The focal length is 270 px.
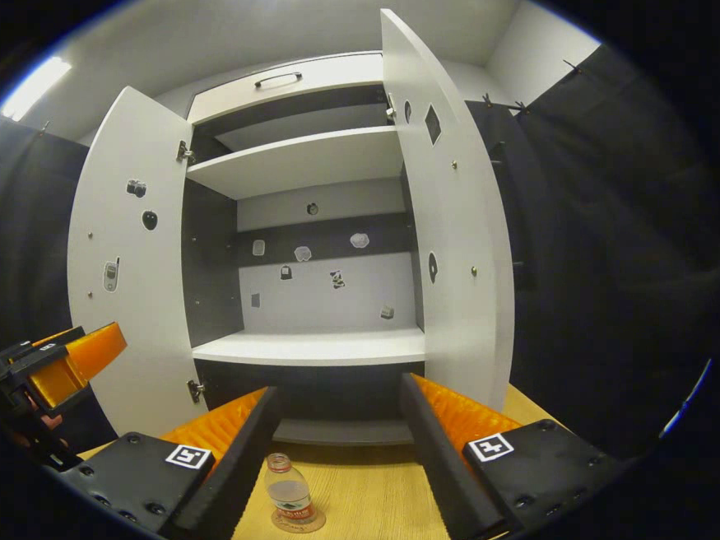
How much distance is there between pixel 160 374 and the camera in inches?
12.99

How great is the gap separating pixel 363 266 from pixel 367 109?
474mm

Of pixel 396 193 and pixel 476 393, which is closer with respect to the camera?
pixel 476 393

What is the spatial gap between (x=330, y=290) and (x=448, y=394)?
64.4 cm

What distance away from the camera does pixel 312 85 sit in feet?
1.326

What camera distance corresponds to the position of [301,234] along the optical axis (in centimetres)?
74.9

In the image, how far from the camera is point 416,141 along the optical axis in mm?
313

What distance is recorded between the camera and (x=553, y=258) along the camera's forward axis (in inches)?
32.19

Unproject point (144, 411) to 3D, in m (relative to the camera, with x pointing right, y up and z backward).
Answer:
(-0.351, -0.272, -0.265)

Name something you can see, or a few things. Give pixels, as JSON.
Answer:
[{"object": "upright bottle", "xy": [290, 497]}]

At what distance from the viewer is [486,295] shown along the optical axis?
0.184m

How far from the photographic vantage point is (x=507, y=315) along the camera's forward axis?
166 mm

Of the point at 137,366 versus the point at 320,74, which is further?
the point at 320,74

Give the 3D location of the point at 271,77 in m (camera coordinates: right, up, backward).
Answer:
(-0.180, 0.496, -0.418)

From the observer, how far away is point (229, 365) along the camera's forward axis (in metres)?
0.585

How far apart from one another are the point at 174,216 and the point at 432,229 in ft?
1.543

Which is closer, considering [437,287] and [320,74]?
[437,287]

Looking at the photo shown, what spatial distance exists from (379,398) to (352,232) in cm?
54.0
